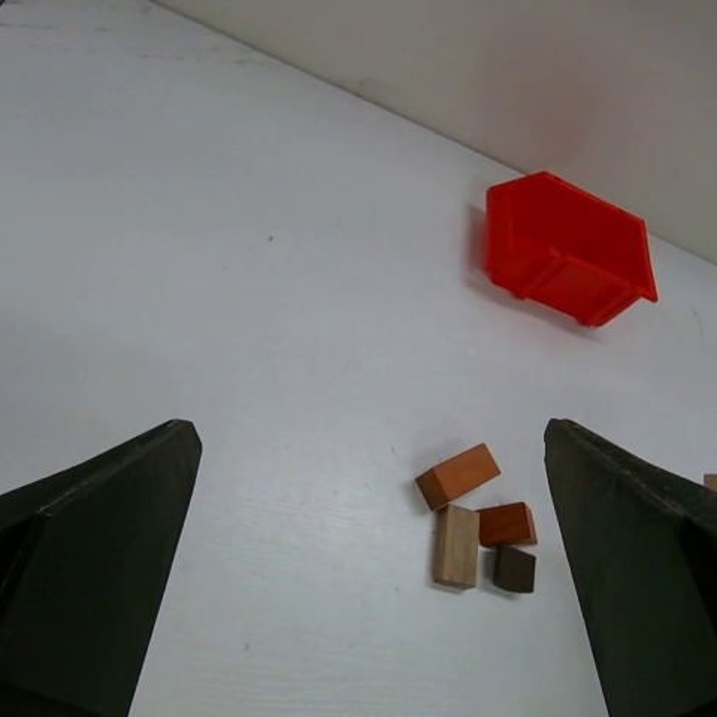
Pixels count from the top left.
To push the small dark brown block at (514,574) off the nearer of the photo's left and right edges, which side of it do I poke, left or right?
left
A card covers exactly one half of the image, right or left. Which half must it be if the red plastic bin at (557,272) is hidden?
right
If the red plastic bin at (557,272) and the small dark brown block at (514,574) were each packed in a box cut exactly to size, which box would the small dark brown block at (514,574) go into, the smaller box or the bigger box?
the smaller box
On a crowded shelf, which would be harder to squeeze into a gap, the small dark brown block at (514,574) or the red plastic bin at (557,272)?
the red plastic bin
If the small dark brown block at (514,574) is the target, which direction of camera turn would worsen the aim, left or right?
left
